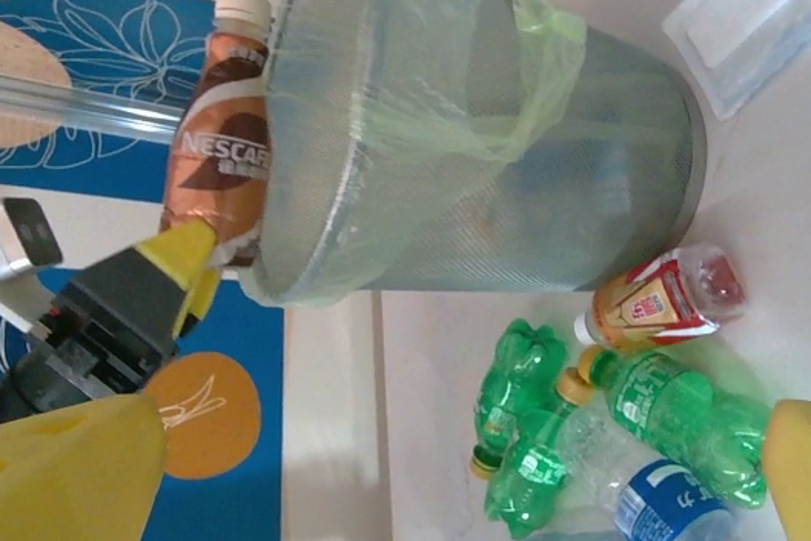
Straight-line distance from the fingertips of the gripper to the brown bottle: greater than 0.1 m?
[1] Yes
[2] No
[1] Yes
Are the fingertips left or right of the white cap located at (249, 6) from this viewpoint?
[1] right
[2] left
[1] right
With a forward move of 0.41 m, do the fingertips end up short of where they'd be level with the white cap located at (249, 6)?
[1] Yes
[2] No
[2] No
For the gripper to avoid the white cap located at (249, 6), is the correct image-space direction down or up?
[1] up
[2] down
[2] down
